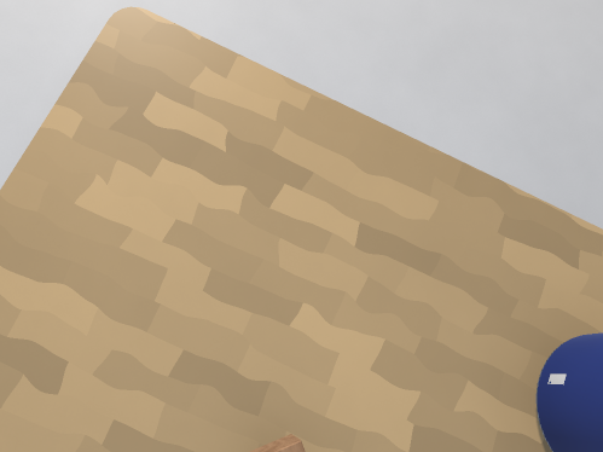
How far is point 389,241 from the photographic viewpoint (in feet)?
0.92

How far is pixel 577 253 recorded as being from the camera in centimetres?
30.1

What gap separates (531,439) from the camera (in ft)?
0.88

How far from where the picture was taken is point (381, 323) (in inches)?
10.57

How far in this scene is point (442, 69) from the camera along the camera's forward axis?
318mm

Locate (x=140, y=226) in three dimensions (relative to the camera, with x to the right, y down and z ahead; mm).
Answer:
(-79, 0, 257)

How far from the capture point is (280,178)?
10.95 inches

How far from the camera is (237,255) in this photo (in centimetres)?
26.3

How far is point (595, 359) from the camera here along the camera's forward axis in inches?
9.60

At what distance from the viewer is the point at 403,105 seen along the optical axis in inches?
12.04

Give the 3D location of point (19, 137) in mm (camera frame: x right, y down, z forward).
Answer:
(-140, -44, 258)

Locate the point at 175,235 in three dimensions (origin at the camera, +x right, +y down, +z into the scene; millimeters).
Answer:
(-62, 5, 259)
